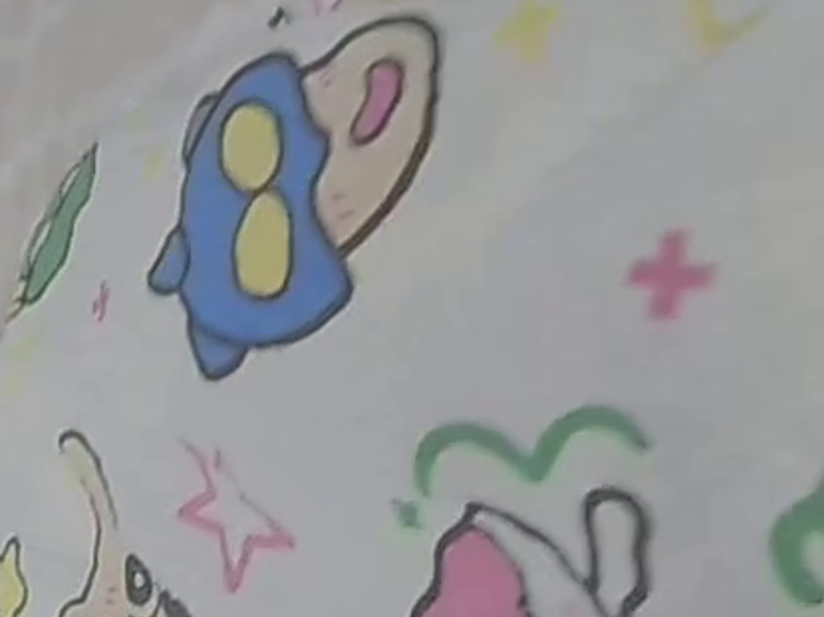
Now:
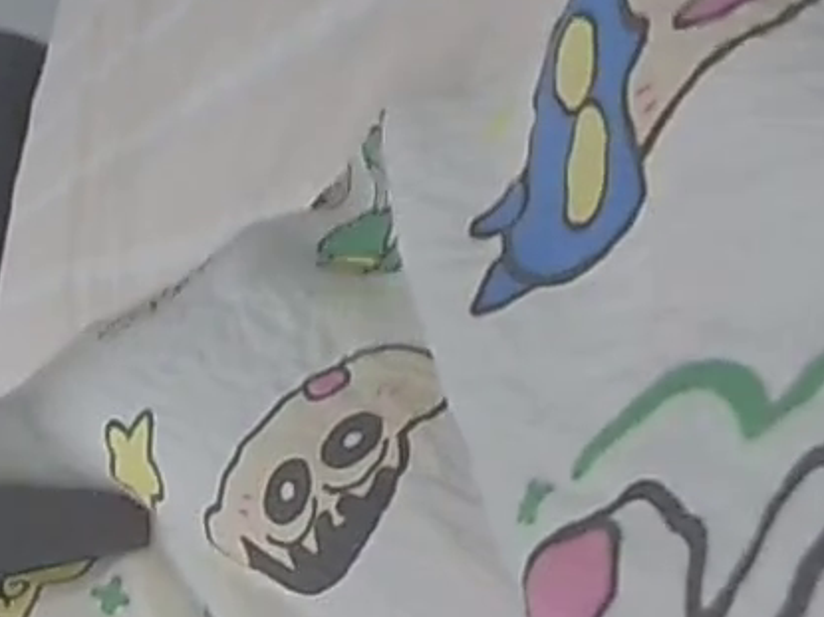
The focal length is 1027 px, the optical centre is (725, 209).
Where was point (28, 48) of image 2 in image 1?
out of view
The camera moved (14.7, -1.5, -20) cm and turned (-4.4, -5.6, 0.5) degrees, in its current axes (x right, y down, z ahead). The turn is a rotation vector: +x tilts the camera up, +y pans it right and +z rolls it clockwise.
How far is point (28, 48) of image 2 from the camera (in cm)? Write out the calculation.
Same point in image 1: out of view, so can't triangulate
Depth by eye ≈ 209.3 cm
